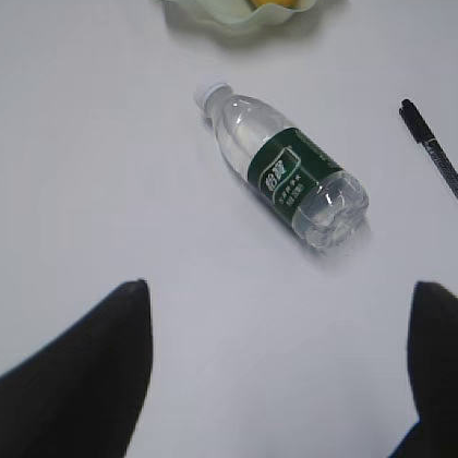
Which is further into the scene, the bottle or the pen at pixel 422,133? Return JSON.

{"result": "pen"}

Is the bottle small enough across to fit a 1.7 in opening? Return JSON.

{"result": false}

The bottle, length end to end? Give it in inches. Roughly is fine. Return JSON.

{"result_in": 7}

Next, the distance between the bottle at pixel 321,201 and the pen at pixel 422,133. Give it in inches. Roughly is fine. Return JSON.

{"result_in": 5}

